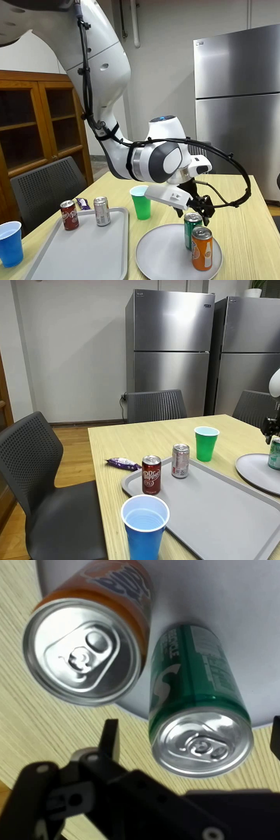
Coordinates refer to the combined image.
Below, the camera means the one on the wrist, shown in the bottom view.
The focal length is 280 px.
From the image, the width of the green can at column 196, row 672 is estimated at 5.1 cm.
Of the two, the green can at column 196, row 672 and the orange Fanta can at column 124, row 587, the farther is the green can.
